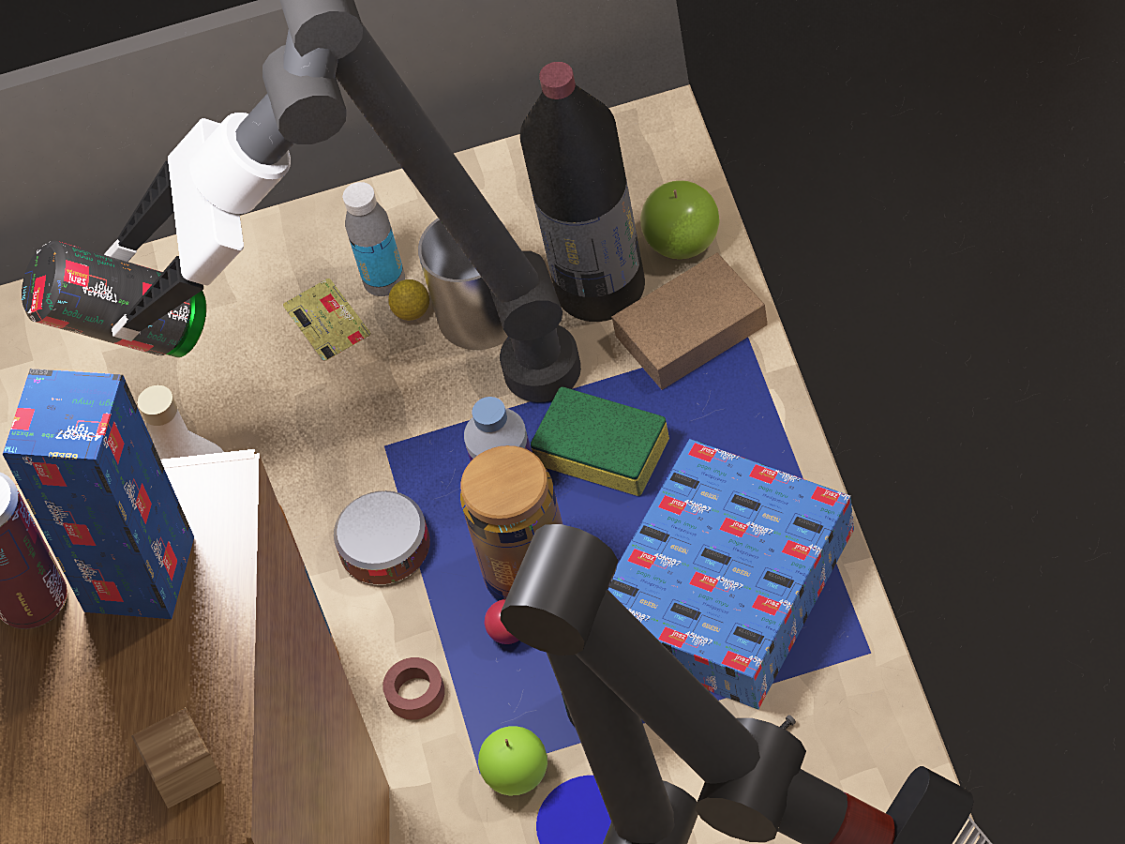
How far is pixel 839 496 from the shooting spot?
2695 mm

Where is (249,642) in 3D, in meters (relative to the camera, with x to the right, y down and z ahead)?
(-0.220, 0.155, 2.137)

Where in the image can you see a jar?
[104,299]

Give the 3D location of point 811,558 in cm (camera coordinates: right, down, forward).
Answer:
(21.8, 12.0, 266.3)

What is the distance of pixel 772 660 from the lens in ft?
8.657

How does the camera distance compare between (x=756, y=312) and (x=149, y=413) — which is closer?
(x=149, y=413)

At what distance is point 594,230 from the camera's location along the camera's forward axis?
279.8 cm

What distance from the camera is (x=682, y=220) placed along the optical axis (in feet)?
9.470

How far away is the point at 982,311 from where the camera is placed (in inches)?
153.71

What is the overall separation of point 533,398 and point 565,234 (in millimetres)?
162

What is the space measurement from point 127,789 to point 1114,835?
1.682 metres

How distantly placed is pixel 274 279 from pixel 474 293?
0.256 m

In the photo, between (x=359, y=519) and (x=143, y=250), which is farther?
(x=143, y=250)

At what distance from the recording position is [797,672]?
104.98 inches

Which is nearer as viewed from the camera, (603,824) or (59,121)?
(603,824)

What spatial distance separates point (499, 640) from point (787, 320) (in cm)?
132.4

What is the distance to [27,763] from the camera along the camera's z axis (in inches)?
82.89

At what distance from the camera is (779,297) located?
396.0cm
